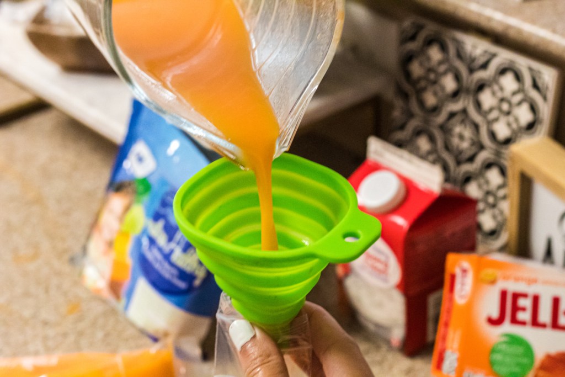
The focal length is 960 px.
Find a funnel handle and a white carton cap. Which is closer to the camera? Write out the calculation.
Funnel handle: at (349, 237), depth ≈ 44.4 cm
White carton cap: at (381, 191), depth ≈ 61.0 cm
Compare the depths: 44.4 < 61.0
Answer: funnel handle
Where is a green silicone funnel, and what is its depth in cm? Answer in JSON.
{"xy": [299, 233], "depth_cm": 49.2}
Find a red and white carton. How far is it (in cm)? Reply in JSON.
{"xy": [405, 245], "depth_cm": 59.3}
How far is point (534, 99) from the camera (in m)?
0.653
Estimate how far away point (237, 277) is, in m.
0.453
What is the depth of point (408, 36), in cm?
72.7
